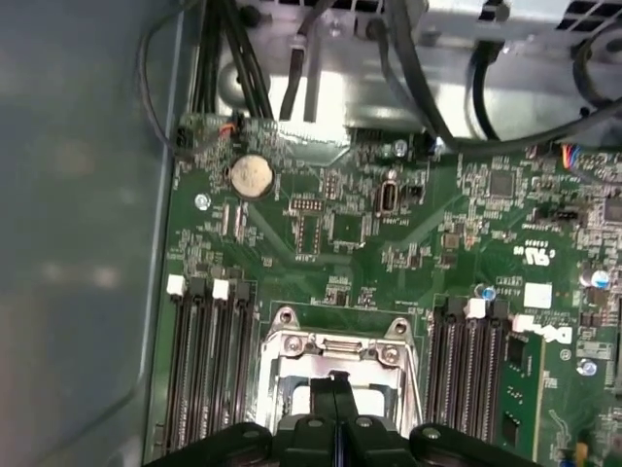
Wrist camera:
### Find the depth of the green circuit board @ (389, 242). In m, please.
Around 0.189 m.

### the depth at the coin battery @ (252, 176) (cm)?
Looks like 18.5 cm.

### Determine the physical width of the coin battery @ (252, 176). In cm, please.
2.1 cm

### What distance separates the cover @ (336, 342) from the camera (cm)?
The camera is 18.2 cm from the cover @ (336, 342).

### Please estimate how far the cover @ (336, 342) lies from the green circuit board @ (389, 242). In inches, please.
Roughly 2.1 in.

